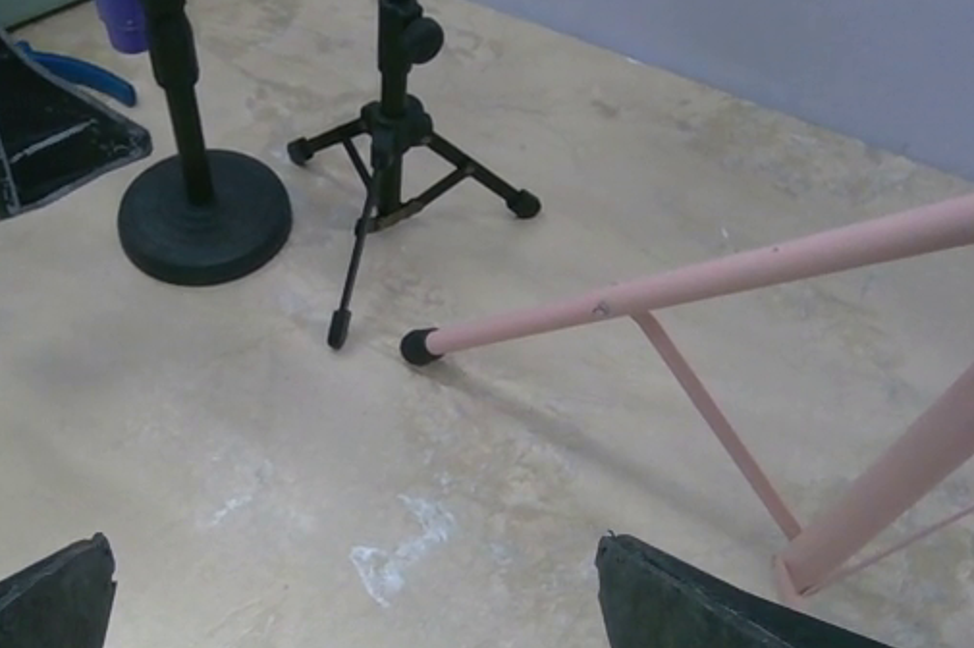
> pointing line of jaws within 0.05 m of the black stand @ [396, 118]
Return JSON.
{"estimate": false}
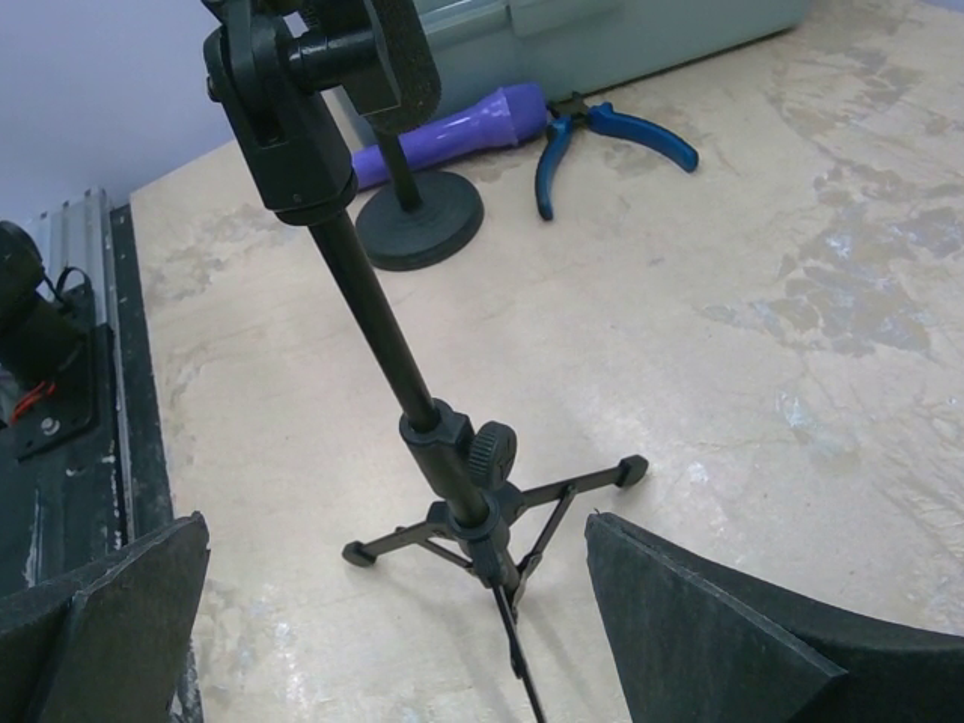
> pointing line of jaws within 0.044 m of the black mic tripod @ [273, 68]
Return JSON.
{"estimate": false}
